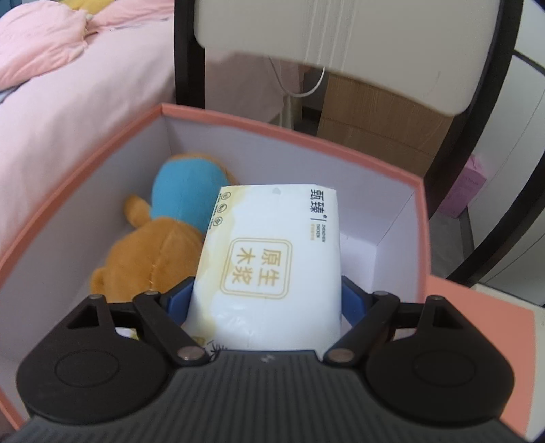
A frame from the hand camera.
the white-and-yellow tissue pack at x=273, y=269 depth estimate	10 cm
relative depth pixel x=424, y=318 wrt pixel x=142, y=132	-19 cm
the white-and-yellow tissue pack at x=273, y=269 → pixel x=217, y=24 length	26 cm
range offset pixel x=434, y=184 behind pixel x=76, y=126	4 cm
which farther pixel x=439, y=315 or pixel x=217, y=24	Pixel x=217, y=24
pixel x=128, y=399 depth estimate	4 cm
